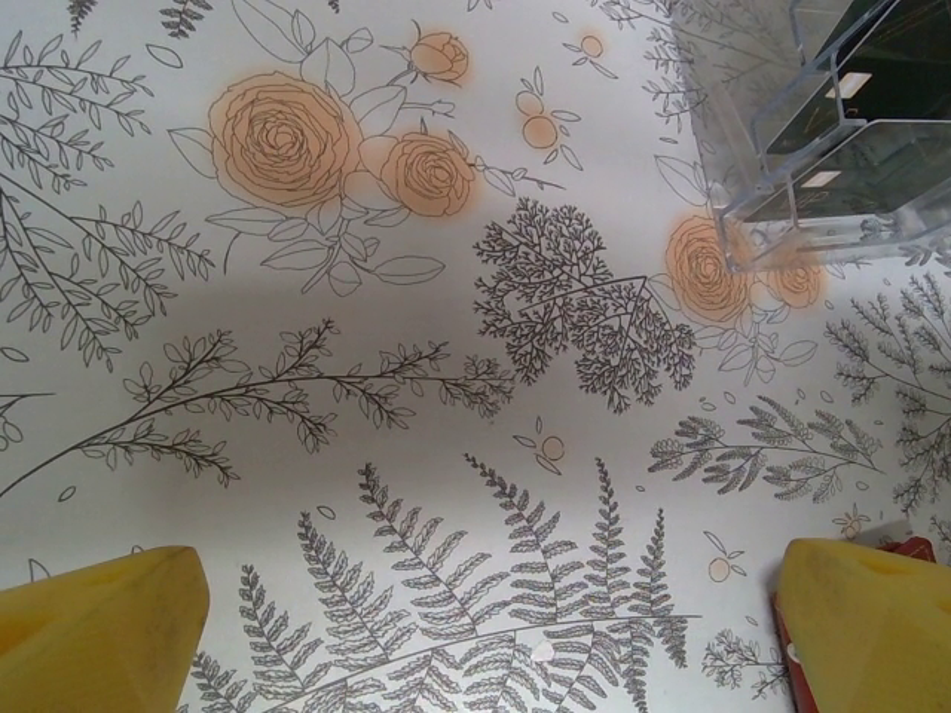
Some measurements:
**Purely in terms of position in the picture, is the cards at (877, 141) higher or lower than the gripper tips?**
Higher.

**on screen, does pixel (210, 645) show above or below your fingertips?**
Below.

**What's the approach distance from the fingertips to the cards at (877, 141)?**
12.1cm.

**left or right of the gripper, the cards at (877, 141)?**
Right.

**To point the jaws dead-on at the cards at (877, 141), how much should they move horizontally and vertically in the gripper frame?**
Right 12.1cm, up 5.4cm.

